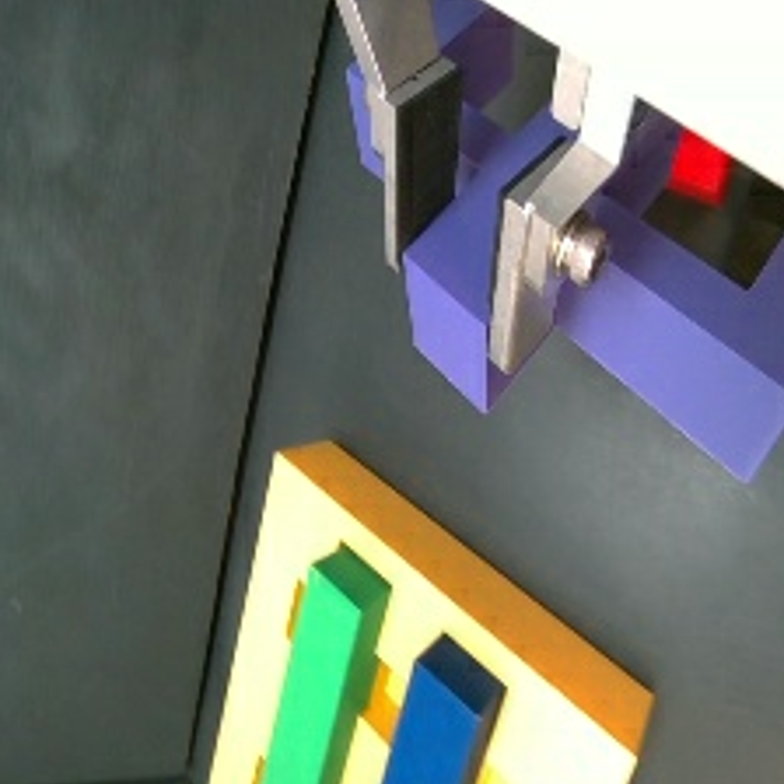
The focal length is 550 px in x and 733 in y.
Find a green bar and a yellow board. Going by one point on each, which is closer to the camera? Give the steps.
Green bar: pixel (330, 677), depth: about 28.7 cm
Yellow board: pixel (568, 740), depth: about 25.2 cm
Comparison: 25.2 < 28.7
Answer: yellow board
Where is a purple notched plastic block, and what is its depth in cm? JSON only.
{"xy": [729, 365], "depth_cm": 13.9}
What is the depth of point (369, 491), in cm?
34.2
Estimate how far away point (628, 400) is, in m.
0.28
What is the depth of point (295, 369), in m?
0.40
